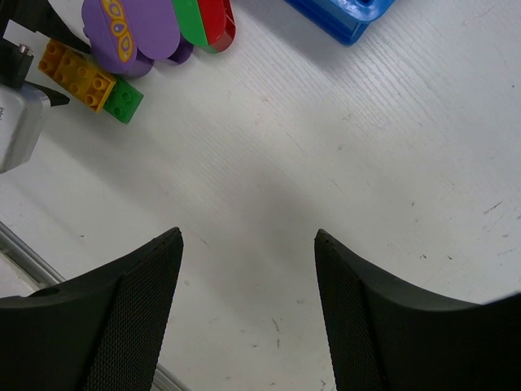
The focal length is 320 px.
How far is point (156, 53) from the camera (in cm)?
25.2
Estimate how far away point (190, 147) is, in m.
0.299
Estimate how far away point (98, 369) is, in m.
0.075
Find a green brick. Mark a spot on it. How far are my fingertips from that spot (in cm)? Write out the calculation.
Where the fingertips would meet: pixel (247, 235), depth ~ 14.9 cm
Green brick: pixel (124, 101), depth ~ 28.3 cm
Forward = object depth - fingertip depth = 28.3 - 14.9 = 13.4 cm
Right of the fingertips ~ -11.6 cm
Down from the fingertips ~ -10.5 cm
Distance = sqrt(forward**2 + right**2 + down**2) = sqrt(13.4**2 + (-11.6)**2 + (-10.5)**2) = 20.6 cm
